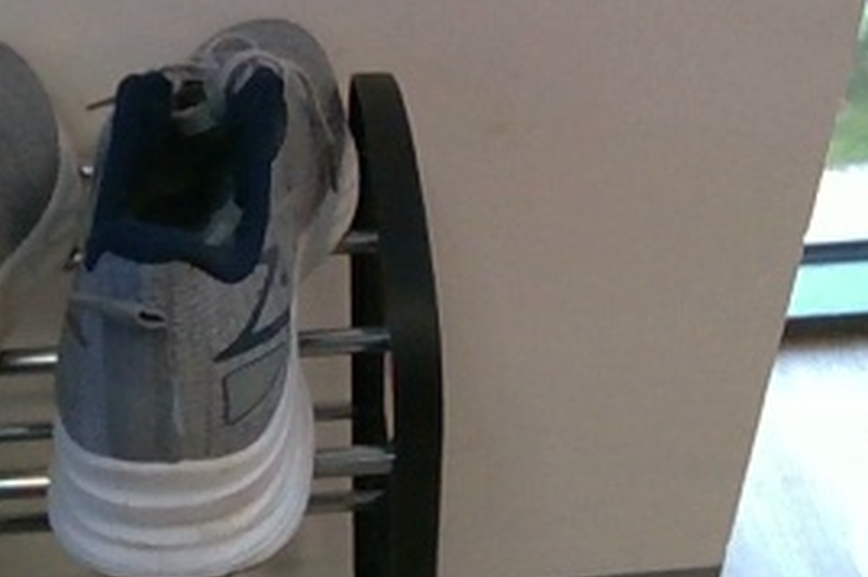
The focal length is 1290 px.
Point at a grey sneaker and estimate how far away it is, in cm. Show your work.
Pixel: (227, 182)
Edge pixels: (74, 279), (294, 315)
Span in pixels = sqrt((294 - 74)^2 + (315 - 279)^2) = 223 px
True span: about 7.4 cm
Distance from the camera = focal length * true span / span in pixels = 1290 * 7.4 / 223 = 42.8 cm
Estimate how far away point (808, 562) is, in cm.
101.7
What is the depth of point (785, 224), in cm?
71.9
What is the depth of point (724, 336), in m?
0.78
